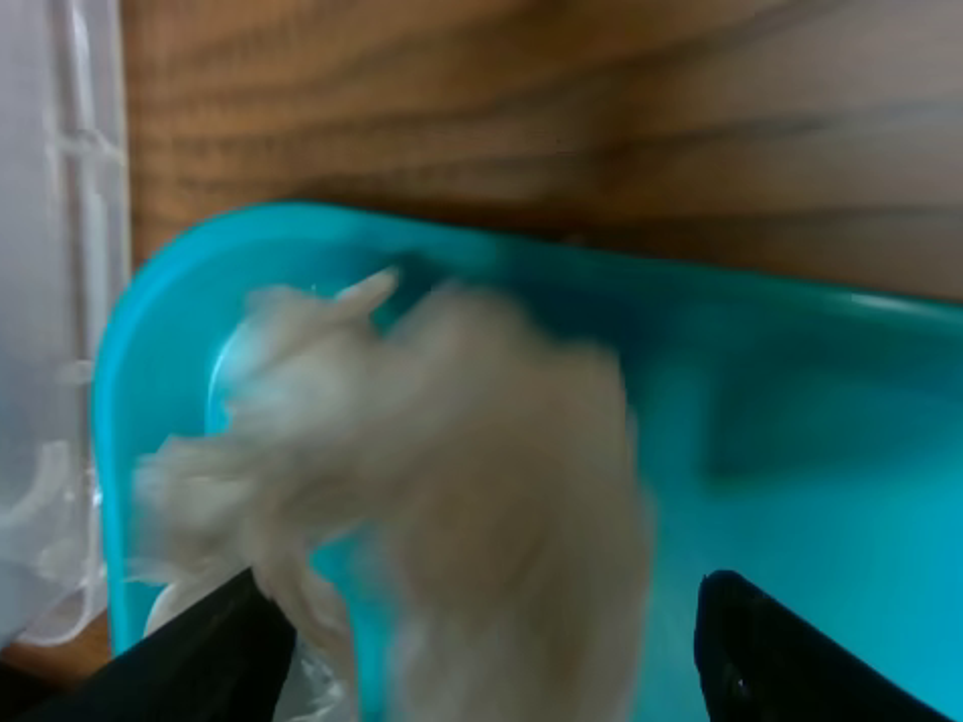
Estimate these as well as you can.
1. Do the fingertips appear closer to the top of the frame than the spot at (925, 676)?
Yes.
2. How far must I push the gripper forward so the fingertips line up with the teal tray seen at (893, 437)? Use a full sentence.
The forward distance from the fingertips along the gripper's pointing direction to the teal tray is 1.7 centimeters.
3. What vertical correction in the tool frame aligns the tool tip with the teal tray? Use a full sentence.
In the gripper frame, the vertical correction needed to align with the teal tray is 1.7 centimeters up.
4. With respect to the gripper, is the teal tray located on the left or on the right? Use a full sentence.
In this image, the teal tray sits on the gripper's right.
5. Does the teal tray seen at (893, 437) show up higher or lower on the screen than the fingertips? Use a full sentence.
In the photo, the teal tray seen at (893, 437) appears higher than the fingertips.
